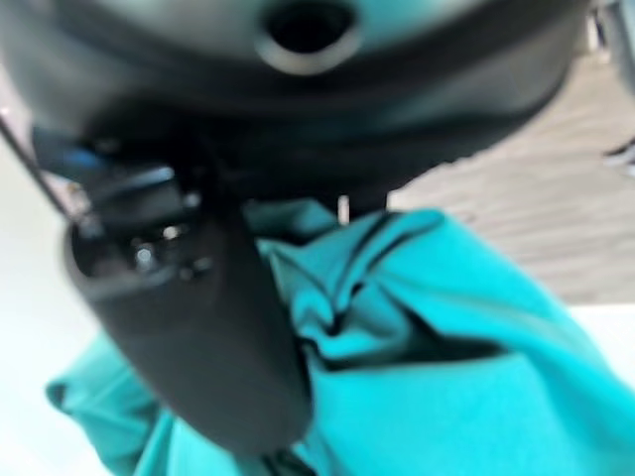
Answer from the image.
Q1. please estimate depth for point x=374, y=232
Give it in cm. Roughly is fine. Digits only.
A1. 8

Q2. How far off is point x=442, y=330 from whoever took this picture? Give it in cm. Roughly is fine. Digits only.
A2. 8

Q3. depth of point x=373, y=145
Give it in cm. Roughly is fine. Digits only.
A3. 6

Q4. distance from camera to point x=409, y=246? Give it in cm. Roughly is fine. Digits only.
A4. 8

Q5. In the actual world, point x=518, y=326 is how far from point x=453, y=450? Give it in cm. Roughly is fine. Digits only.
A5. 4

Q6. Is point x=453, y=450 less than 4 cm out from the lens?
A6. no

